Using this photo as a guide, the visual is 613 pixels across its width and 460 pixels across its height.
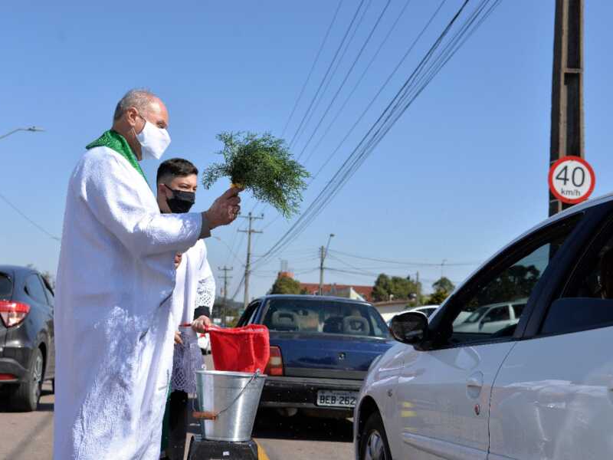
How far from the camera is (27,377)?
378 inches

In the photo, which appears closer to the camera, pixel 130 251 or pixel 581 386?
pixel 581 386

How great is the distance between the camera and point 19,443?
303 inches

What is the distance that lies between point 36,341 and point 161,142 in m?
6.83

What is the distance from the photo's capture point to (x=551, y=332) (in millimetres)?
3069

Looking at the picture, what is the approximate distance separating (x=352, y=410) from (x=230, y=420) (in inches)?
154

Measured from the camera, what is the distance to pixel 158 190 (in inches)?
205

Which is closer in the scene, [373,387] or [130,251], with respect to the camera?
[130,251]

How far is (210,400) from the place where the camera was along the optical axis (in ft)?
15.4

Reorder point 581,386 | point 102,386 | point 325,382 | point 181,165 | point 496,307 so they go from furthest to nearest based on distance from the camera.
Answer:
1. point 325,382
2. point 181,165
3. point 496,307
4. point 102,386
5. point 581,386

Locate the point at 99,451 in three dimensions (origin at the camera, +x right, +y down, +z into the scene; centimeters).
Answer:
(-76, 81, 315)

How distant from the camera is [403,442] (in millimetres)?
4417

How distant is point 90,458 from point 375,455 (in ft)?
7.58

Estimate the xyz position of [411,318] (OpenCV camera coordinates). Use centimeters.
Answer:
(53, 45, 434)

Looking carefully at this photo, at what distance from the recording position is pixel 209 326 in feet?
16.8

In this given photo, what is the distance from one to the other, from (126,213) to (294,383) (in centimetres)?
549

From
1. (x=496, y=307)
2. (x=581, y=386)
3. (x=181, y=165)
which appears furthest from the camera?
(x=181, y=165)

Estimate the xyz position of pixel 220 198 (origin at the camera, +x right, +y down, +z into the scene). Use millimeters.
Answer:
(-346, -124, 3430)

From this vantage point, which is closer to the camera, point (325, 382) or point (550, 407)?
point (550, 407)

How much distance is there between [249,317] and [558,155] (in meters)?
4.32

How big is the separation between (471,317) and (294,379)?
4326 mm

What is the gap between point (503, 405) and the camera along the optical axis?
10.4ft

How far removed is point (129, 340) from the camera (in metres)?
3.19
